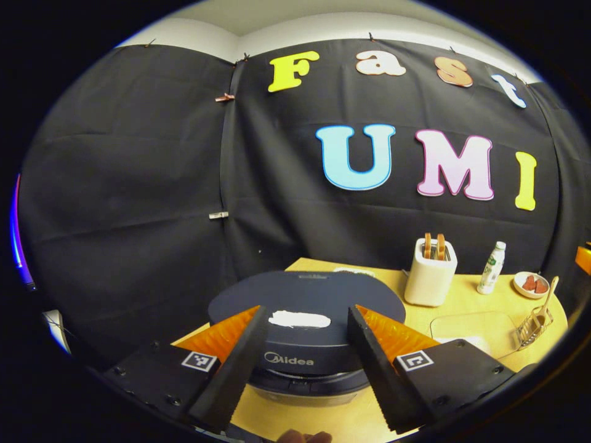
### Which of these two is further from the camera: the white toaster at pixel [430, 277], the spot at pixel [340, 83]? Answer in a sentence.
Looking at the white toaster at pixel [430, 277] and the spot at pixel [340, 83], the one further back is the spot at pixel [340, 83].

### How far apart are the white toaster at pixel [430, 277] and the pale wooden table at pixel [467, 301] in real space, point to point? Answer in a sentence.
A string stretched from the white toaster at pixel [430, 277] to the pale wooden table at pixel [467, 301] would measure 22.5 centimetres.

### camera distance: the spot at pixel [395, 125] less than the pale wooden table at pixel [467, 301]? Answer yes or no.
no

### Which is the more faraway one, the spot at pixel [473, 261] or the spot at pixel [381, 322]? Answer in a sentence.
Of the spot at pixel [473, 261] and the spot at pixel [381, 322], the camera is farther from the spot at pixel [473, 261].

